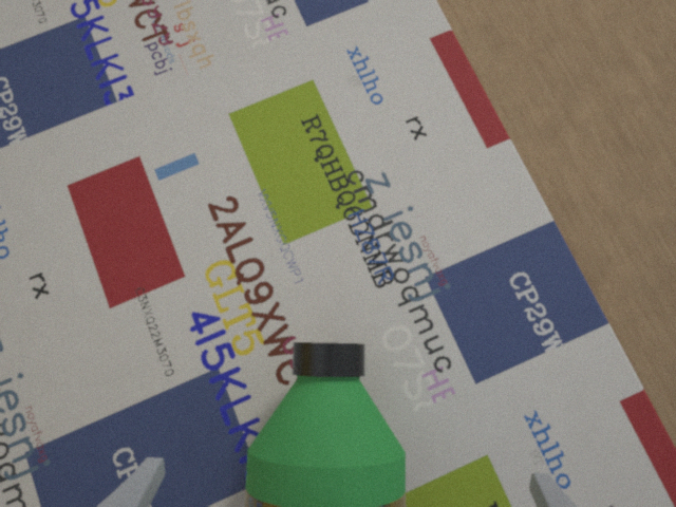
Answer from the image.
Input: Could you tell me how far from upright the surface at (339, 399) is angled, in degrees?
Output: About 52 deg.
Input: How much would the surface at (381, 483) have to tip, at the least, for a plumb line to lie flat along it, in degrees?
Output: About 49 deg.
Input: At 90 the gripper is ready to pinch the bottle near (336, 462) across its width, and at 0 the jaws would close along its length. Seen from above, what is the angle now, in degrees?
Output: About 89 deg.
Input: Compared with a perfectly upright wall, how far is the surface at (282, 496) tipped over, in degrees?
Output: About 63 deg.
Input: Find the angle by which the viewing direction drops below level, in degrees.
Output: About 79 deg.
